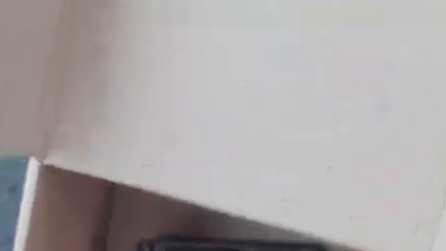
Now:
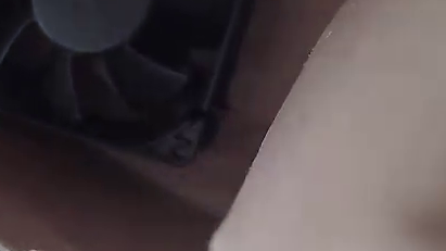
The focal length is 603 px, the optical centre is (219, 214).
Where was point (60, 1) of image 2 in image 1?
out of view
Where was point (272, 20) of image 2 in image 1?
out of view
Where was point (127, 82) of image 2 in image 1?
out of view
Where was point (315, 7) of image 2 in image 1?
out of view
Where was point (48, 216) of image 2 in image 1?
out of view
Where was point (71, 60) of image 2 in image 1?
out of view
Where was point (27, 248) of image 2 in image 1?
out of view
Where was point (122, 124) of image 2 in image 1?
out of view
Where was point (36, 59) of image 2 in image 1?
out of view
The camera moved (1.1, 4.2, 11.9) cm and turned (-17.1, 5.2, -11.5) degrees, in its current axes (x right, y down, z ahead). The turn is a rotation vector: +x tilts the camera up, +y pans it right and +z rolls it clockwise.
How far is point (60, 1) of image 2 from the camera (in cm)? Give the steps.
Same point in image 1: out of view, so can't triangulate
Depth by eye ≈ 17.2 cm
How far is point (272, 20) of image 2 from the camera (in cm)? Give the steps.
Same point in image 1: out of view, so can't triangulate
Depth by eye ≈ 19.4 cm
